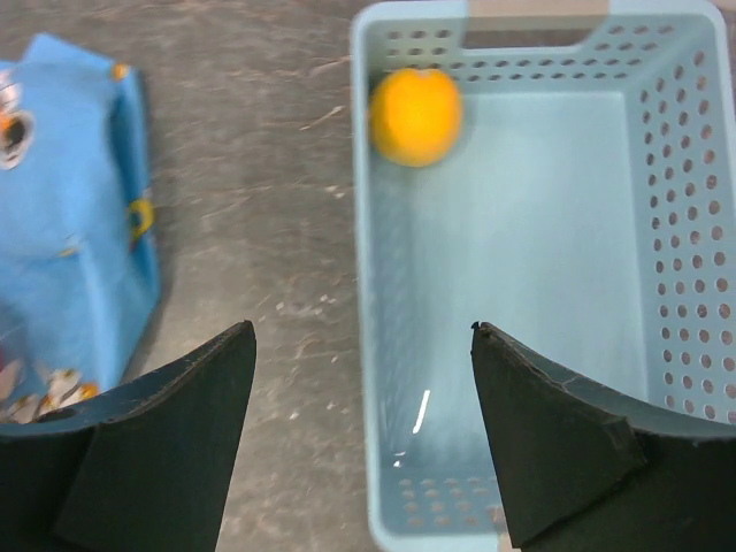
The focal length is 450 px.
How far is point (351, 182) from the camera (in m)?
0.324
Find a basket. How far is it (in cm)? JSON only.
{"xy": [576, 215], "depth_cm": 32.3}
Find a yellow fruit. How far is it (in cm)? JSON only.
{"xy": [415, 104], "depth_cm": 26.9}
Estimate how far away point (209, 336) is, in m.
0.314
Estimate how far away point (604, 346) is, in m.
0.316
